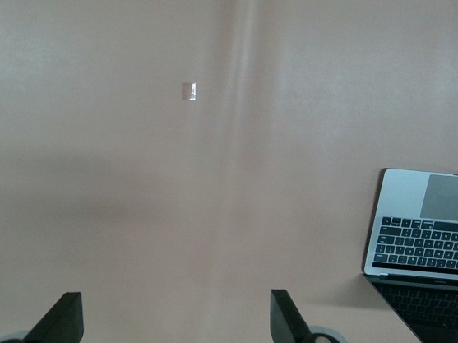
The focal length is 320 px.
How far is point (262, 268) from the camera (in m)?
0.624
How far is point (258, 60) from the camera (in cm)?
55.0
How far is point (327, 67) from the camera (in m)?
0.550
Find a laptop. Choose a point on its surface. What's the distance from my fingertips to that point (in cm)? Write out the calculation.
Where the fingertips would meet: pixel (178, 296), depth ~ 16.4 cm
Laptop: pixel (412, 251), depth ~ 60.6 cm
Forward = object depth - fingertip depth = 60.6 - 16.4 = 44.2 cm
Right of the fingertips ~ 42.1 cm
Down from the fingertips ~ 8.2 cm
Total distance = sqrt(forward**2 + right**2 + down**2) = sqrt(44.2**2 + 42.1**2 + 8.2**2) = 61.6 cm
